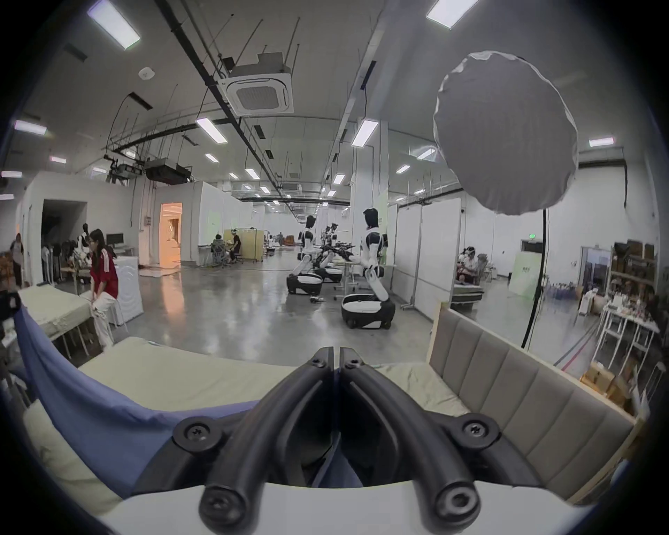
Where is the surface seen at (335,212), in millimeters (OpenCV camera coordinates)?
(38, -2254, 7904)

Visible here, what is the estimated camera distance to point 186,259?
237.35 inches

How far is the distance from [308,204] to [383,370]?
7.864 metres

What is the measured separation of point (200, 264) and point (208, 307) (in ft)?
14.229

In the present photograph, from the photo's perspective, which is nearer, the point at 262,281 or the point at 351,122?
the point at 262,281

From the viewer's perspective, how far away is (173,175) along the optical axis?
4.772 meters

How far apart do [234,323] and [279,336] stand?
29.28 inches

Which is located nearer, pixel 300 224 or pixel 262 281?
pixel 262 281

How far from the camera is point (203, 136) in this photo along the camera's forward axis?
5.557 meters

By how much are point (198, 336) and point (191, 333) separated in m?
0.166

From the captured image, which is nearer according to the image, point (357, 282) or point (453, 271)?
point (453, 271)

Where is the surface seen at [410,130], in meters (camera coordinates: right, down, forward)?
(2.705, -4.886, 5.643)

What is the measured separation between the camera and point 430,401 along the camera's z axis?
0.685m

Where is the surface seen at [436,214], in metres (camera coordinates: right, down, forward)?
(1.538, -0.810, 2.670)

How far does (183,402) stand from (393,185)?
33.566 feet

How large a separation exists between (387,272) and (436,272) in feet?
6.125

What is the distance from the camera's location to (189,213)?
227.56 inches

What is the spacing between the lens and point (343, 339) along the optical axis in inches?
87.81

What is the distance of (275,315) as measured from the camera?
2845 mm

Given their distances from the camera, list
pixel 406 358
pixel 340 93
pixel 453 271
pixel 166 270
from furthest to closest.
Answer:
pixel 166 270
pixel 340 93
pixel 453 271
pixel 406 358

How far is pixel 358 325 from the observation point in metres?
2.499

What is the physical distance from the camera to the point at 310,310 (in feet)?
10.382

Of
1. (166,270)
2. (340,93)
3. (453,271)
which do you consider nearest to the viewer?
(453,271)
